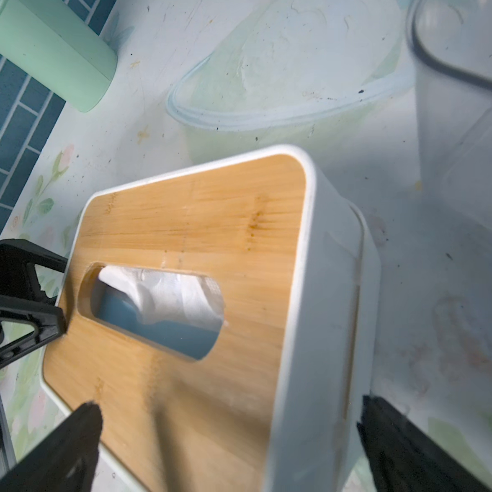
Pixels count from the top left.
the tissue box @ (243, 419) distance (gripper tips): 1.0 cm.
